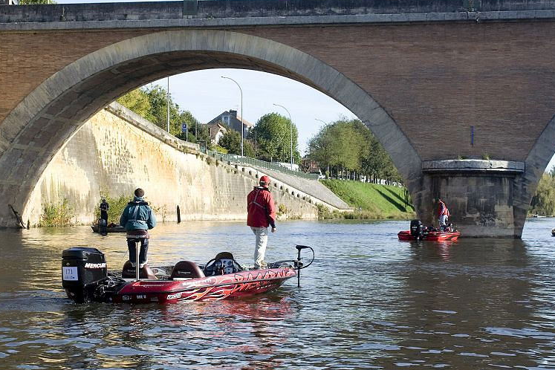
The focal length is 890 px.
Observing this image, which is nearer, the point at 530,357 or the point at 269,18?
the point at 530,357

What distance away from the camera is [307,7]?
98.7 ft

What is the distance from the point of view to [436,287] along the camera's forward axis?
15235 millimetres

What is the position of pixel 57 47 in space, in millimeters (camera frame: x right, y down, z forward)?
(-8003, -4988, 32119)

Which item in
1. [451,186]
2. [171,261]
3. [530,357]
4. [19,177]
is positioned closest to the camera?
[530,357]

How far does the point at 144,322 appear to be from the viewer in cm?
1089

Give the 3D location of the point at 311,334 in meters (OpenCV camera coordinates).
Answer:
(0.39, 1.71, 10.12)

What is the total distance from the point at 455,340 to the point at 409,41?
21035 mm

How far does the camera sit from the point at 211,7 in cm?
3096

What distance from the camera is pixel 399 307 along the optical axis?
41.0 feet

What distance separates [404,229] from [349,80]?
17.5m

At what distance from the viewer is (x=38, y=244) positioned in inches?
1021

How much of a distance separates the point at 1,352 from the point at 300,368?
3.01 m

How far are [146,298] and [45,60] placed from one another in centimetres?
2194

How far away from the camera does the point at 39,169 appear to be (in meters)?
36.9

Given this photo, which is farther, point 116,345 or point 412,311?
point 412,311

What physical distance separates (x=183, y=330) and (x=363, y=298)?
4.01m

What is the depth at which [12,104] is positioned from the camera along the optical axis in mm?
32590

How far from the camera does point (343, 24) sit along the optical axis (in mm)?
29847

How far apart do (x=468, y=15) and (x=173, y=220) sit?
31647mm

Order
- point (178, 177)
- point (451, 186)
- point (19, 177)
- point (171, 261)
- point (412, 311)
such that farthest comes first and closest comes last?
1. point (178, 177)
2. point (19, 177)
3. point (451, 186)
4. point (171, 261)
5. point (412, 311)

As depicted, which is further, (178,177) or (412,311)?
(178,177)

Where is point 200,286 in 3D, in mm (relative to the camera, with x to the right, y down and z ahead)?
(-1084, 1422, 12434)
